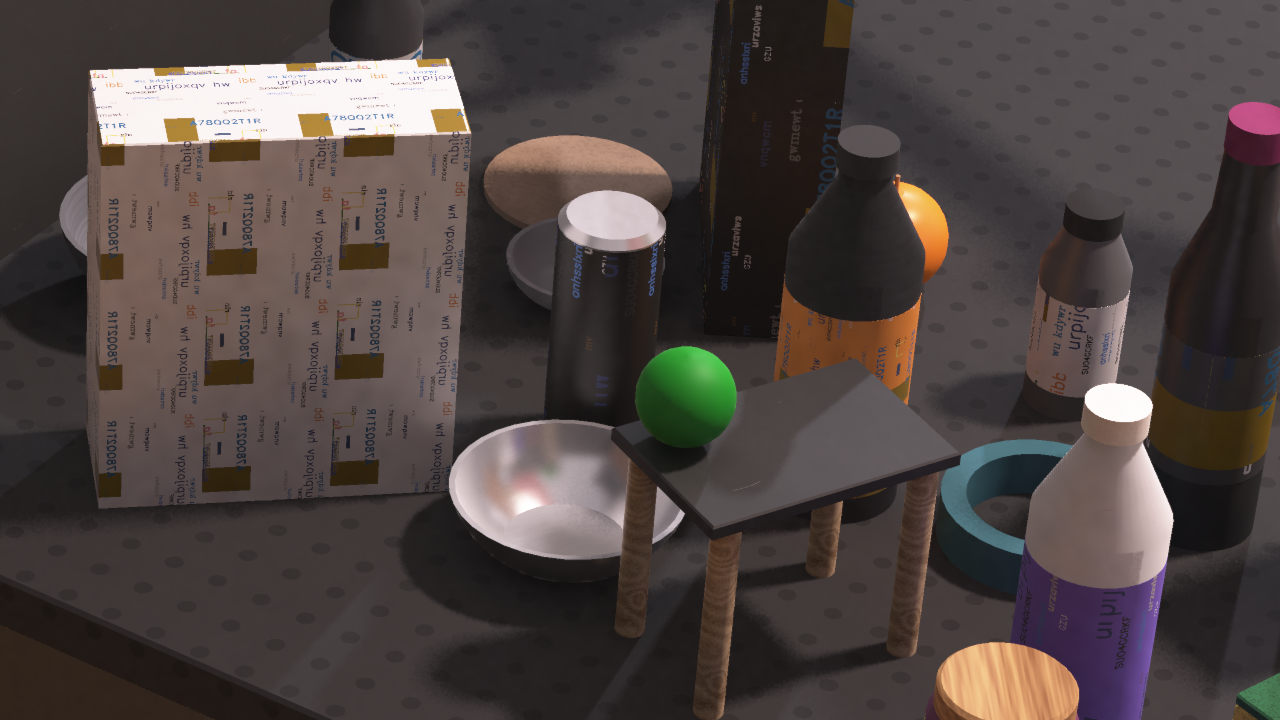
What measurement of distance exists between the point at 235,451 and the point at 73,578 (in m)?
0.10

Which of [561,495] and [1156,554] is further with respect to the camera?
[561,495]

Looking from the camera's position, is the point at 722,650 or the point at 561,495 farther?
the point at 561,495

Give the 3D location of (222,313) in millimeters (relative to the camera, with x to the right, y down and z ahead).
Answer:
(-198, -22, 2201)

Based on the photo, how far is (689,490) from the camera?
2100 mm

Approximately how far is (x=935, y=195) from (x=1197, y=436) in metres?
0.34

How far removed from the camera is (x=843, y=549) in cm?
226.8

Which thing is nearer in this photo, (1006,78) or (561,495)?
(561,495)

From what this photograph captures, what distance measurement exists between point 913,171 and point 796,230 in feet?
1.14

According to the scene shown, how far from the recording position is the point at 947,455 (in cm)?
213.8

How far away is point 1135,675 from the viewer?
209.8 centimetres

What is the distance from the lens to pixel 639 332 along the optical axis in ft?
7.45

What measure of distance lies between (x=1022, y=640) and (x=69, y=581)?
0.46 metres

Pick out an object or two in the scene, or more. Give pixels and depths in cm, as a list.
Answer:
- coaster (567,174): 253.4 cm
- bowl (551,499): 227.6 cm

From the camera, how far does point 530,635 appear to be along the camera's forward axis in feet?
7.19

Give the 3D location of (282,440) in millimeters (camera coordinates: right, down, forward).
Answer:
(-173, 39, 2248)

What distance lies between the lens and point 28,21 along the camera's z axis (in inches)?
93.48

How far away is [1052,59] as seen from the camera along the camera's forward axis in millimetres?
2685
